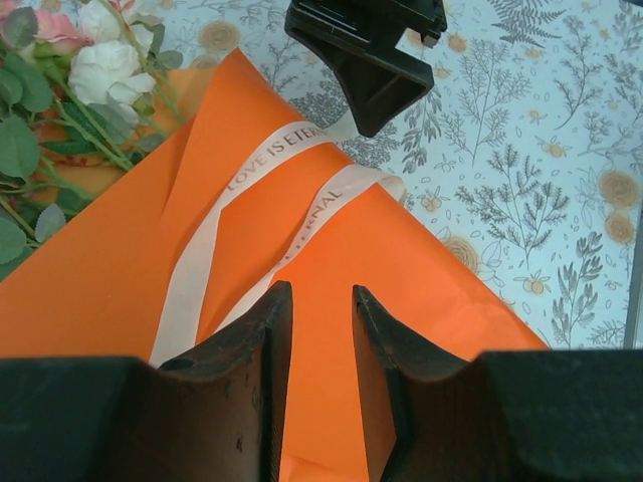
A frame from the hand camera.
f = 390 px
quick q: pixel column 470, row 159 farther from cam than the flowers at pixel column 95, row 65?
yes

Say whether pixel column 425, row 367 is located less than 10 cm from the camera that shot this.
yes

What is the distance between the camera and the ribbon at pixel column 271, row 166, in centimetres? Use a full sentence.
The estimated depth of the ribbon at pixel column 271, row 166 from the camera is 28.1 cm.

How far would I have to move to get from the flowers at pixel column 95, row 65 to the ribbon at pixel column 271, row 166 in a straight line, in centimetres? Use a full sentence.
The segment joining the flowers at pixel column 95, row 65 and the ribbon at pixel column 271, row 166 has a length of 15.9 cm.

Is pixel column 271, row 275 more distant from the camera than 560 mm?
no

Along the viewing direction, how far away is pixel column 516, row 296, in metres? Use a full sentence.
From where the picture was taken, pixel column 516, row 296 is about 0.318 m away.

